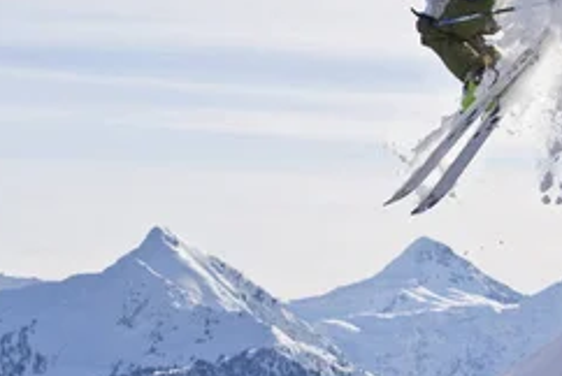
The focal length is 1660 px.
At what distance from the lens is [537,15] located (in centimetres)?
1461

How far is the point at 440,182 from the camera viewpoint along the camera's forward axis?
16411mm

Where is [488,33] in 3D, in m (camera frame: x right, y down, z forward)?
(1.93, -1.44, 15.54)

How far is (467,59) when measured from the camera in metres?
16.0

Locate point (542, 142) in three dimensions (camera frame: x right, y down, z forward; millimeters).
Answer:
(2342, -407, 14996)

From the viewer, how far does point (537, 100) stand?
15.2 meters

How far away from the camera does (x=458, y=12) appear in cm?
1577

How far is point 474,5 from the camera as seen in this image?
15575 mm

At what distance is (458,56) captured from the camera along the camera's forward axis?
632 inches

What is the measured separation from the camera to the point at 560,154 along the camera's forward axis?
48.4ft

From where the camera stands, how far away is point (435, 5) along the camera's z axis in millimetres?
15893
